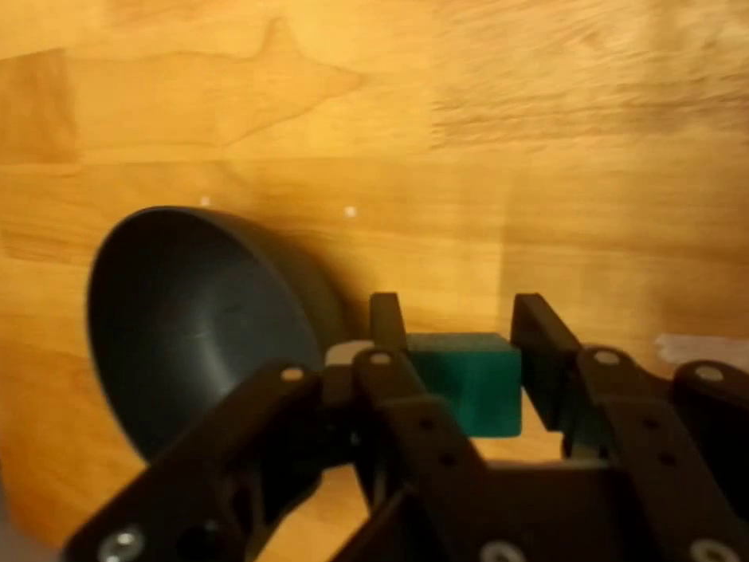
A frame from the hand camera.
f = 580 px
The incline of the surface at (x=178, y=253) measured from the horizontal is 63°.
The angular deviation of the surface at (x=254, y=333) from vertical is 88°.
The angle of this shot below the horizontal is 57°.
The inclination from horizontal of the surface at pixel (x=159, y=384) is 76°.
